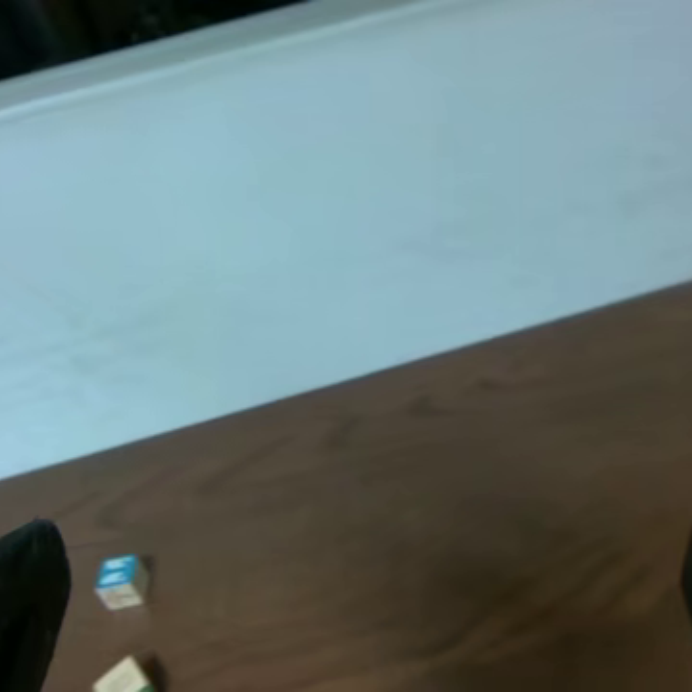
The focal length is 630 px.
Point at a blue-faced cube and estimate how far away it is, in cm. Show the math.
Pixel: (123, 569)
Opposite edges: (122, 556), (122, 608)
Size in pixels = 608 - 556 = 52 px
Physical size: about 4.2 cm
Depth = focal length * physical size / size in pixels = 630 * 4.2 / 52 = 50.9 cm
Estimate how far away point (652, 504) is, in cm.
50.5
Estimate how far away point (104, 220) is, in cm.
55.5
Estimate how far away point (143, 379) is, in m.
0.648
